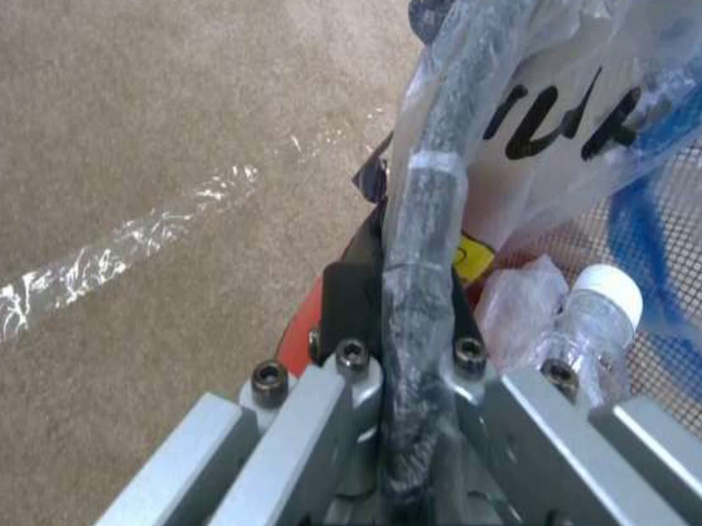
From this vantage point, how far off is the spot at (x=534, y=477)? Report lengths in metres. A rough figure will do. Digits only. 0.08
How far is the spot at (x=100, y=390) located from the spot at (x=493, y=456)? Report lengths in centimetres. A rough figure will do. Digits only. 45
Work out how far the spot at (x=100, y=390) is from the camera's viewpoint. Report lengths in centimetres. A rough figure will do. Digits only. 43
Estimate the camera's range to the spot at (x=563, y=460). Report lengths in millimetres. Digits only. 74
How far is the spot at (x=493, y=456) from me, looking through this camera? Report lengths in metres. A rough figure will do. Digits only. 0.09
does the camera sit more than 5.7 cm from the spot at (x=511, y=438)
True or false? True
